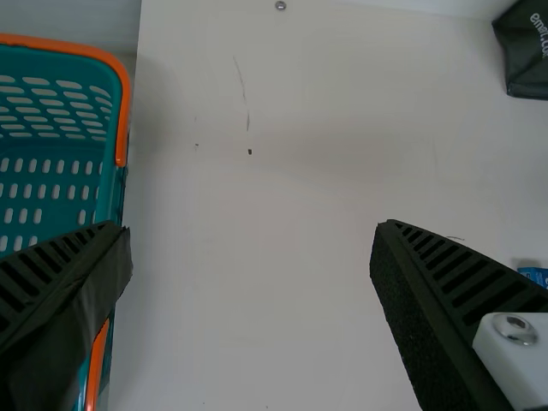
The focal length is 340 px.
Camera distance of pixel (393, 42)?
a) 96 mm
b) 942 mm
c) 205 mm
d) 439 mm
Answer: d
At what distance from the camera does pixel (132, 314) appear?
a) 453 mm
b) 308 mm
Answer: b
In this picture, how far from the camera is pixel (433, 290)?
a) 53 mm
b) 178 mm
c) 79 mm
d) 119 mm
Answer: c
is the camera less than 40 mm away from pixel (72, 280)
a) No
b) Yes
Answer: a
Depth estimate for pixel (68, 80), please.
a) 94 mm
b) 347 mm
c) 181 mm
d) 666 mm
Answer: b
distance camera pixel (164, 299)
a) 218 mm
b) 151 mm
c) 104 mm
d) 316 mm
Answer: d
